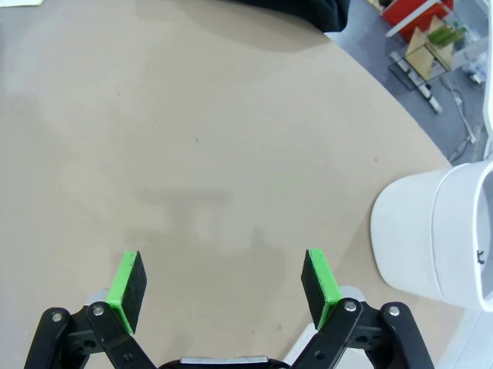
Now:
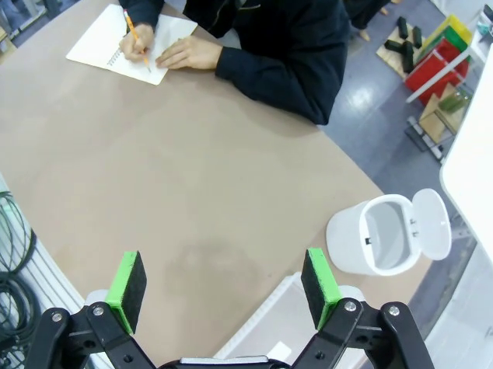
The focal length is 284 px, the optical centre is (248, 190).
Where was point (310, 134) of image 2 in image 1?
[320, 48]
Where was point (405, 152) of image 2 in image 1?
[392, 91]
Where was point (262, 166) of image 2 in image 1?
[238, 111]
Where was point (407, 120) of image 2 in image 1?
[389, 56]
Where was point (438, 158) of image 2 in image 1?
[427, 98]
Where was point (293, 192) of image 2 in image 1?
[306, 157]
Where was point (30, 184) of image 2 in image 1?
out of view
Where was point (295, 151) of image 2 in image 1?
[299, 78]
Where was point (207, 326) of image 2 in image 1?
out of view
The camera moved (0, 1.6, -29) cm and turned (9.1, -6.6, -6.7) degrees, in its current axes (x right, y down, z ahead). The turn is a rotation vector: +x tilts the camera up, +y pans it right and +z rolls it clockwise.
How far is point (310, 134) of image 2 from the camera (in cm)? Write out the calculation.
Same point in image 1: (320, 48)
Lens distortion: too large to triangulate
Estimated depth ≈ 59.2 cm
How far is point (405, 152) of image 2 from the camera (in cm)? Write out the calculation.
Same point in image 1: (392, 91)
Lens distortion: too large to triangulate
Estimated depth ≈ 168.7 cm
